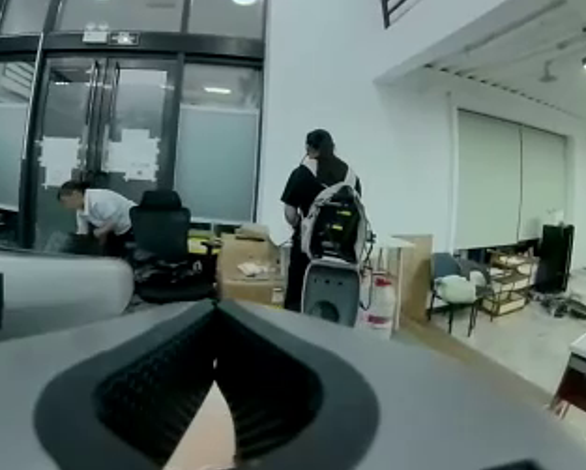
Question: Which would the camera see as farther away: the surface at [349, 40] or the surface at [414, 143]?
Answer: the surface at [414, 143]

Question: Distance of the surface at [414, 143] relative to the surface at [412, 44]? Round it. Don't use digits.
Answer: one hundred thirteen centimetres

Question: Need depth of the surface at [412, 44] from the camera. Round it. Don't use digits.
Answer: one hundred ninety-nine centimetres

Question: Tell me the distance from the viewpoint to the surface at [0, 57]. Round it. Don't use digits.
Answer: one hundred sixty-seven centimetres

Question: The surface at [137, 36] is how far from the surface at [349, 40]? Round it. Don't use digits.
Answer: two hundred twenty-four centimetres

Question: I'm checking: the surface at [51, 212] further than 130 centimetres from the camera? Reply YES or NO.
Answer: YES

